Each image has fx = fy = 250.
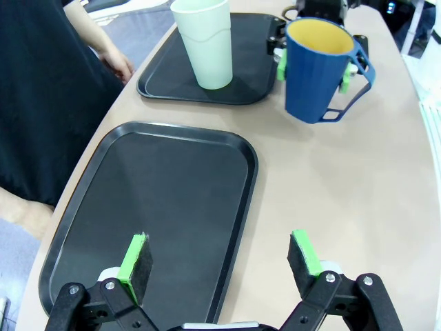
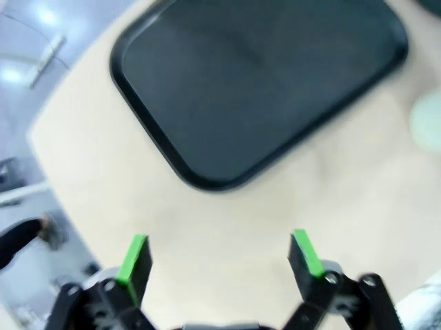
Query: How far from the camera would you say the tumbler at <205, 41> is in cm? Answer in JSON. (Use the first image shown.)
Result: {"estimate_cm": 33.8}
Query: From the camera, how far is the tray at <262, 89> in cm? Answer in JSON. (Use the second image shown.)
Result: {"estimate_cm": 26.9}
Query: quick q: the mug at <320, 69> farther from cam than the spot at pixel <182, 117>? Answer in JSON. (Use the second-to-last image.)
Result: {"estimate": false}
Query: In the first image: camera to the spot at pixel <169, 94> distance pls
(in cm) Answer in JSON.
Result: {"estimate_cm": 44.1}
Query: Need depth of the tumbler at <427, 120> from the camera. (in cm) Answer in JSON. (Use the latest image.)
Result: {"estimate_cm": 22.8}
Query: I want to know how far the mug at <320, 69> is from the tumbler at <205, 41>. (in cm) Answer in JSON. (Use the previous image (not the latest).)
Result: {"estimate_cm": 19.0}
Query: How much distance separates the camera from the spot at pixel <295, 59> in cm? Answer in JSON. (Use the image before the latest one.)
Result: {"estimate_cm": 23.7}
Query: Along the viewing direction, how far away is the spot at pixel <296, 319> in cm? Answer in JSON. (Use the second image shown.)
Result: {"estimate_cm": 6.9}
